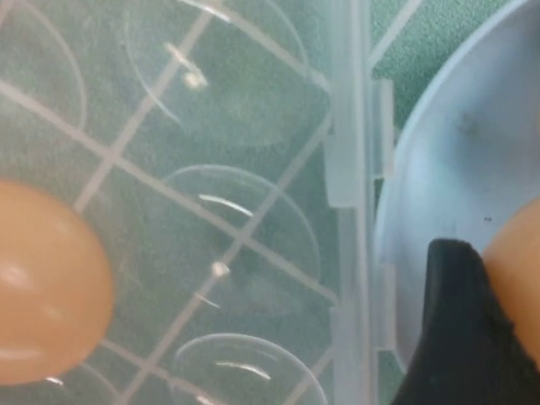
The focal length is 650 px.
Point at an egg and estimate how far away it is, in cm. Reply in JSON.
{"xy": [56, 276], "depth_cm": 14.7}
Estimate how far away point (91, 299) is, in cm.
15.4
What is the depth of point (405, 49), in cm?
17.0
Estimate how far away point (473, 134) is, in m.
0.175
